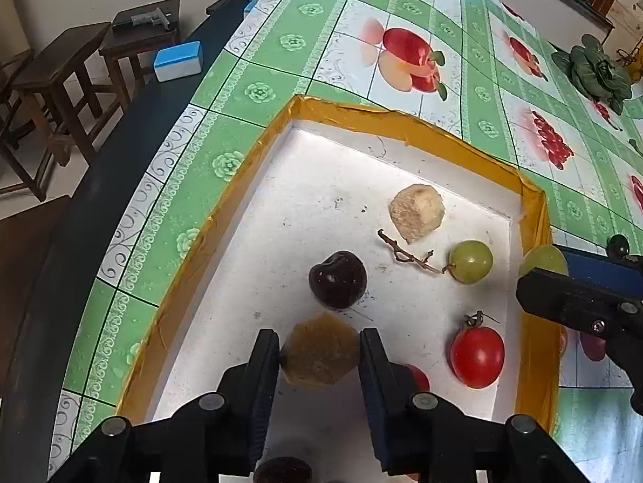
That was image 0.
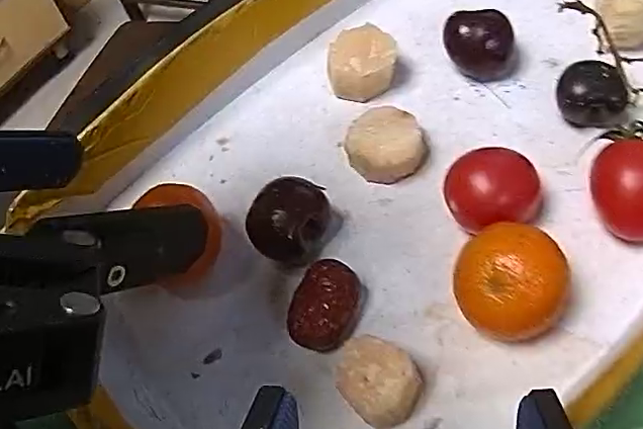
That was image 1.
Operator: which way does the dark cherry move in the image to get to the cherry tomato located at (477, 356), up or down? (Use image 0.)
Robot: down
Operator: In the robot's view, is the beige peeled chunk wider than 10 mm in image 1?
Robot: yes
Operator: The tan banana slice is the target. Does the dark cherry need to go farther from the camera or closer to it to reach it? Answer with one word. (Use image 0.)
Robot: closer
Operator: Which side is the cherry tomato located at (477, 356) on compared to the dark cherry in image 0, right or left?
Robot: right
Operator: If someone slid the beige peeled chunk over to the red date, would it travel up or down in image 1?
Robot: down
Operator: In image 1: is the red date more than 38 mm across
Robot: no
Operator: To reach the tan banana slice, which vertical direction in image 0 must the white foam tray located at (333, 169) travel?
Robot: down
